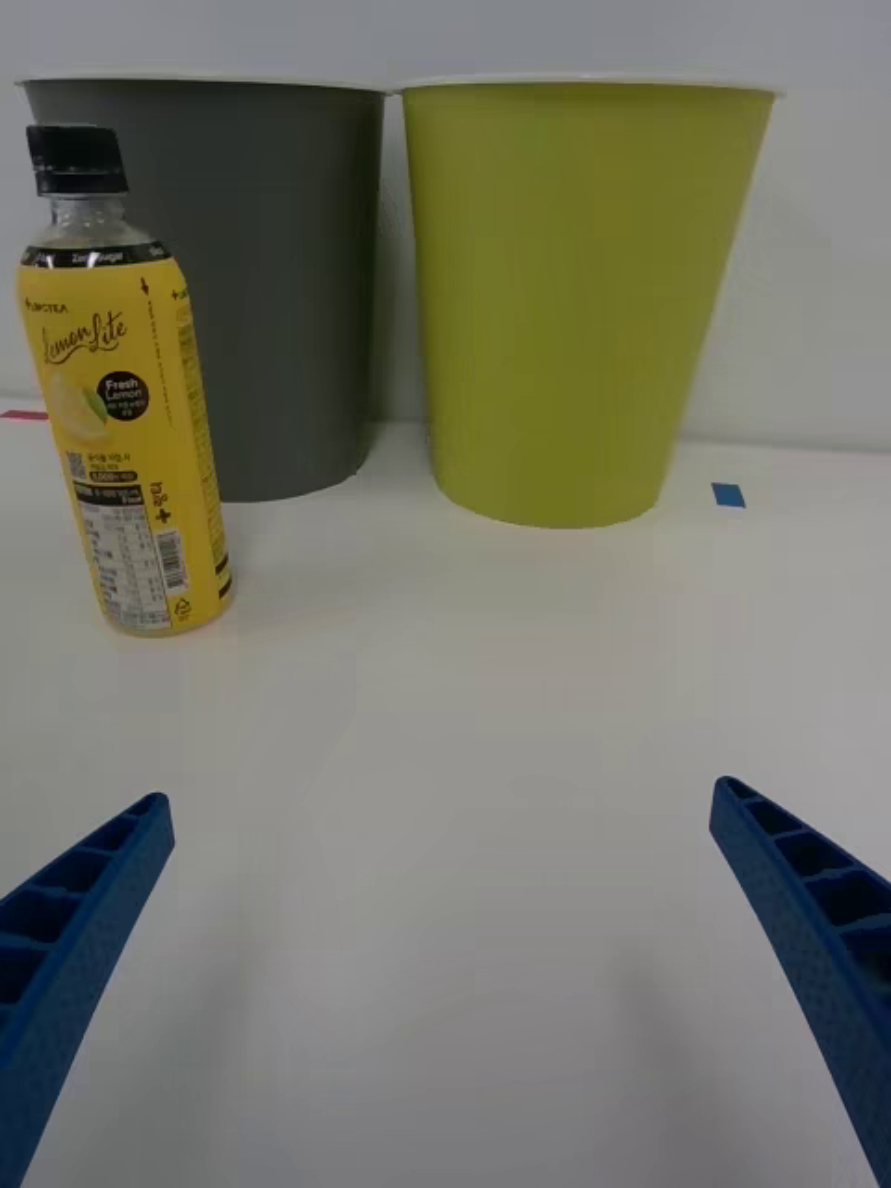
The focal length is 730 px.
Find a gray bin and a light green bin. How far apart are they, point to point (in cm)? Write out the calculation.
Gray bin: at (260, 281), depth ≈ 39.5 cm
Light green bin: at (572, 297), depth ≈ 36.9 cm
Difference across the image ≈ 16.6 cm
Depth difference = 39.5 - 36.9 = 2.6 cm
Total distance = sqrt(difference across the image^2 + depth difference^2) = sqrt(16.6^2 + 2.6^2) = 16.8 cm
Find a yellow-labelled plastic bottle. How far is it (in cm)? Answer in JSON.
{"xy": [125, 401], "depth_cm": 28.4}
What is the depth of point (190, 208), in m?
0.365
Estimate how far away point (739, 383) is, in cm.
55.8
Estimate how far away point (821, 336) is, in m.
0.531
